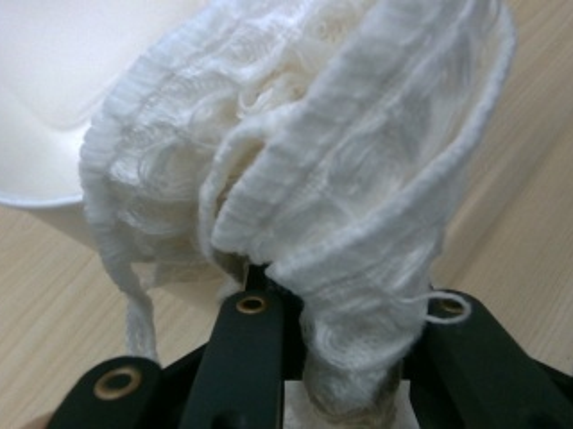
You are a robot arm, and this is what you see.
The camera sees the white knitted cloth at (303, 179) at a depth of 6cm.
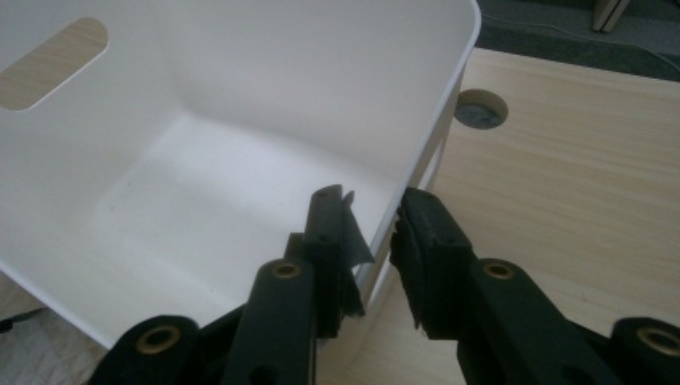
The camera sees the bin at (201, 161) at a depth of 29cm.
